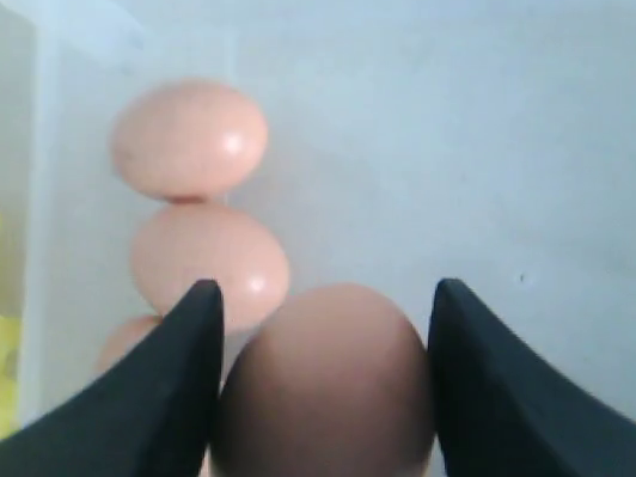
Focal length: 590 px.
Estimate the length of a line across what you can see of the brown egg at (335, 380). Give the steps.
True span ≈ 3.5 cm
Opposite edges: (227, 380), (429, 380)
Span in the image = 429 - 227 = 202 px
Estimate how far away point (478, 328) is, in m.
0.095
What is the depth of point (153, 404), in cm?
7.5
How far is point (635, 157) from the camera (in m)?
0.220
